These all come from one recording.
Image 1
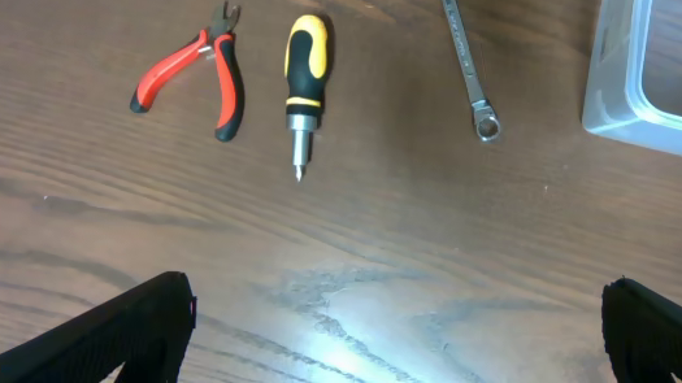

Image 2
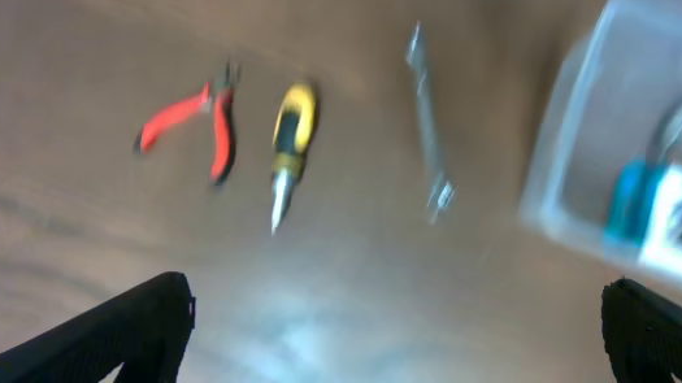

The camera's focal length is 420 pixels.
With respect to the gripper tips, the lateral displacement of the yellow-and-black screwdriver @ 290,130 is 9.0 centimeters left.
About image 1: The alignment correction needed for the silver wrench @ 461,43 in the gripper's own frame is 4.8 centimeters right and 0.4 centimeters up.
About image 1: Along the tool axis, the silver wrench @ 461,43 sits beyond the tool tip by 25.3 centimeters.
